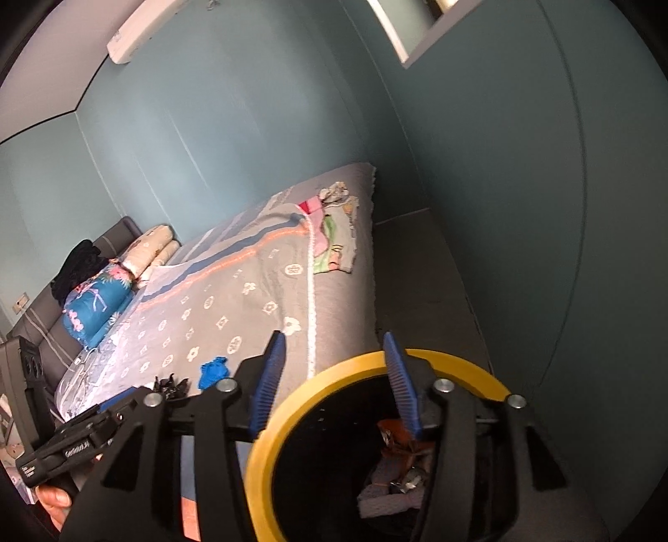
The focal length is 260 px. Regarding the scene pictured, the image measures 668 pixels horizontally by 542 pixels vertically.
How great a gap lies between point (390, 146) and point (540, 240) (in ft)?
4.652

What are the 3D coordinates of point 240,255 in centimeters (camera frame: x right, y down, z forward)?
(-34.0, -5.2, 87.0)

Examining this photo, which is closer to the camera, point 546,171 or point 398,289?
point 546,171

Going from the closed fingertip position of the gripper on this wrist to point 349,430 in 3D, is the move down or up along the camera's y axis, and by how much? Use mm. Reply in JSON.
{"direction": "down", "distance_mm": 166}

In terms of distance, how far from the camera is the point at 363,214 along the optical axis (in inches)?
37.02

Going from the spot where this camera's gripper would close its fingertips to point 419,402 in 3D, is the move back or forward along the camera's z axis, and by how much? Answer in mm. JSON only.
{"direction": "back", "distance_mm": 56}

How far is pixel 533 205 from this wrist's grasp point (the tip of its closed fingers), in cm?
27.9

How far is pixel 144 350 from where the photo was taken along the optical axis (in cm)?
69.4

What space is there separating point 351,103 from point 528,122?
144.0 centimetres

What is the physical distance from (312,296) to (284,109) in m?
1.396

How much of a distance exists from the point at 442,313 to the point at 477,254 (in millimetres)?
371

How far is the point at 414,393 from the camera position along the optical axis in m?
0.077

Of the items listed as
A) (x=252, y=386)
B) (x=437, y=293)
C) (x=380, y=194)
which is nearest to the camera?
(x=252, y=386)

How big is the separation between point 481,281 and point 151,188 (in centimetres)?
250.0

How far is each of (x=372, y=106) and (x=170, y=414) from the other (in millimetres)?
1645

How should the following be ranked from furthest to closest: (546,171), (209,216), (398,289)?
(209,216) → (398,289) → (546,171)

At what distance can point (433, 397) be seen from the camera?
0.243ft

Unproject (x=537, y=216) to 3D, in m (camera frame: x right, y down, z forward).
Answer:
(0.238, -0.064, 0.229)

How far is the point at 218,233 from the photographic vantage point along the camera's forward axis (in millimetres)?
1617

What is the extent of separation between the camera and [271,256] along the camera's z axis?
27.80 inches

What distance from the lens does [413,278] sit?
1.170 meters

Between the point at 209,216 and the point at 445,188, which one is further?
the point at 209,216

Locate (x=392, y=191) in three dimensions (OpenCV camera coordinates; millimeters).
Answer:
(374, -524, 1624)

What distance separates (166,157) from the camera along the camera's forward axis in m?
1.617

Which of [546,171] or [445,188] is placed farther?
[445,188]

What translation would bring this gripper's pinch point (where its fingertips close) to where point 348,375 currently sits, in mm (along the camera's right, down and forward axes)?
(13, 79, 136)

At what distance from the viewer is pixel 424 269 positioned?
118.0 centimetres
